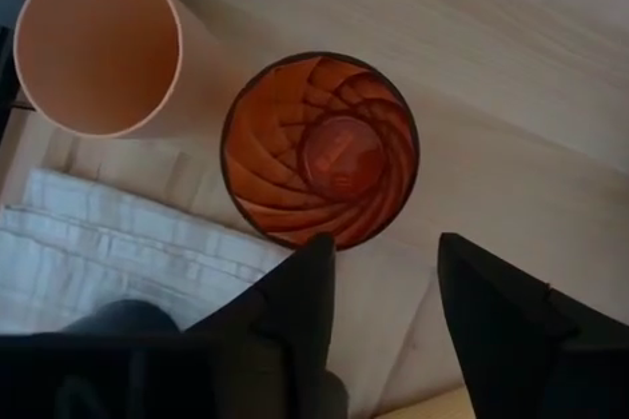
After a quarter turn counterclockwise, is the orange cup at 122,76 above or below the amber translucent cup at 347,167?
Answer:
below
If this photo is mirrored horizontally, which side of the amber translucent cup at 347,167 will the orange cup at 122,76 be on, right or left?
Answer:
right
